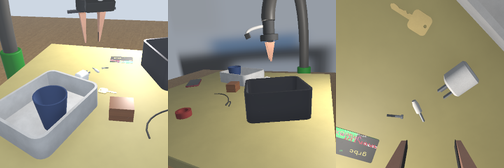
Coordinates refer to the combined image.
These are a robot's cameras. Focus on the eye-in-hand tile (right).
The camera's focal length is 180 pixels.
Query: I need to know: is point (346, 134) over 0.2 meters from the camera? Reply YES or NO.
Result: YES
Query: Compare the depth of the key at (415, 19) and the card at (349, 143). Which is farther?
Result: the card
